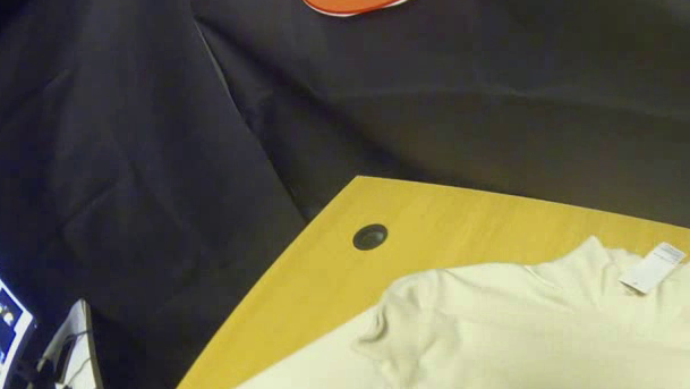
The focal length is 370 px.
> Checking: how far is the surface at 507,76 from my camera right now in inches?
14.7 inches
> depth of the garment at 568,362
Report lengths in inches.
9.5 inches
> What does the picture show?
A cream garment with a white tag lies on a wooden table in front of dark fabric, with part of an orange object at the top and white objects at the lower left.
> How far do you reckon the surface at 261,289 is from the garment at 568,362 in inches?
17.5 inches
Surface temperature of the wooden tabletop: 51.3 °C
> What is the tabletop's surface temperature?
51.3 °C
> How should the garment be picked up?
Grip the fabric gently and lift it slowly, without pulling on the tag.
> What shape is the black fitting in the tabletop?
Round
